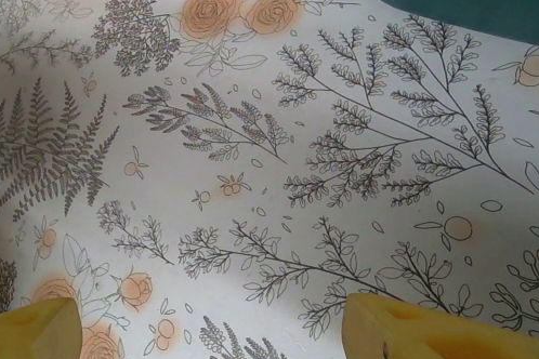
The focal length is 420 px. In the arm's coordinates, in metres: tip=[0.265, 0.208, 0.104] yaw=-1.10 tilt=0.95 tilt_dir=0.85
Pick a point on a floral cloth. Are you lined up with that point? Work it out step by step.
Floral cloth: pixel (193, 138)
Spot straight below the gripper: (317, 325)
Error right in the picture: about -0.053 m
Error up in the picture: about 0.093 m
Picture right, in the arm's axes = (cos(yaw), sin(yaw)) = (cos(-1.10), sin(-1.10)) = (0.454, -0.891)
Picture up, in the arm's axes = (-sin(yaw), cos(yaw)) = (0.891, 0.454)
Move = error right * picture right + error up * picture up = -0.053 * (0.454, -0.891) + 0.093 * (0.891, 0.454) = (0.059, 0.089) m
Target = tip + move = (0.265, 0.208) + (0.059, 0.089) = (0.324, 0.297) m
Distance to move = sqrt(0.059^2 + 0.089^2) = 0.107 m
Lined up (within 0.02 m)? 0.107 >= 0.02, so no
